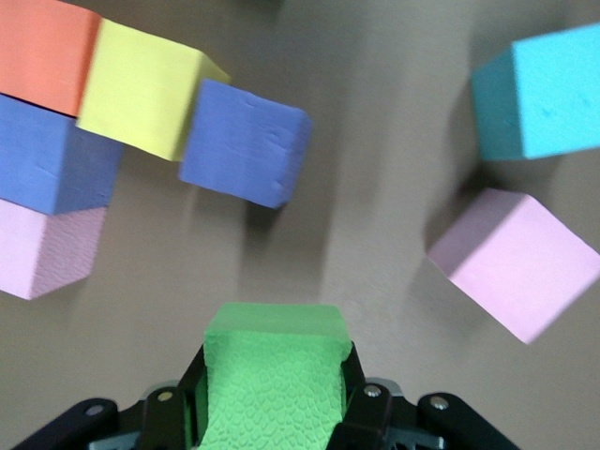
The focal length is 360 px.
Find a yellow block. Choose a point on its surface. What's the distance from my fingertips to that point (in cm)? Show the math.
Where the fingertips would meet: at (278, 358), depth ≈ 16.4 cm
Yellow block: at (144, 79), depth ≈ 20.2 cm
Forward = object depth − fingertip depth = 20.2 − 16.4 = 3.8 cm
Right of the fingertips ≈ -7.8 cm
Down from the fingertips ≈ -14.2 cm
Total distance = √(forward² + right² + down²) = √(3.8² + (-7.8)² + (-14.2)²) = 16.6 cm
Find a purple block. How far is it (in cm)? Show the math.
Position in the image: (507, 252)
Edge pixels: (479, 304), (553, 217)
Size in the image = √((553 − 479)² + (304 − 217)²) = 114 px
True size ≈ 6.2 cm
Distance = focal length × true size / size in the image = 360 × 6.2 / 114 = 19.6 cm
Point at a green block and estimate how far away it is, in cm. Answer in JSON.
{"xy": [274, 356], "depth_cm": 13.4}
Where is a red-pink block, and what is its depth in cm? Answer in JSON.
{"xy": [47, 250], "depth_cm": 23.3}
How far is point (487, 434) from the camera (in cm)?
9.2
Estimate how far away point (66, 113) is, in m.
0.210
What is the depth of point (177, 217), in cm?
27.7
